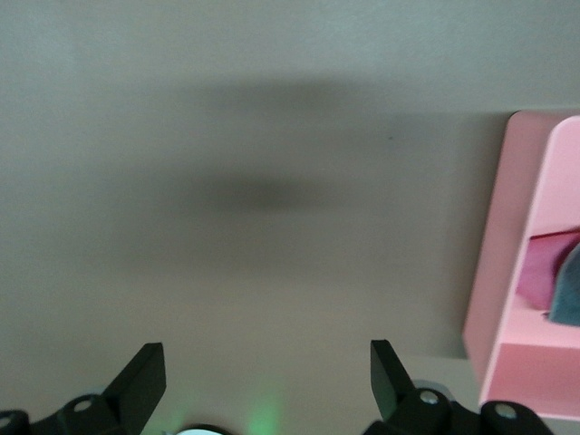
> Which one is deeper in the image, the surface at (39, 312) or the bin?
The surface at (39, 312)
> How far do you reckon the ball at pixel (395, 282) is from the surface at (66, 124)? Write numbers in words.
Not visible
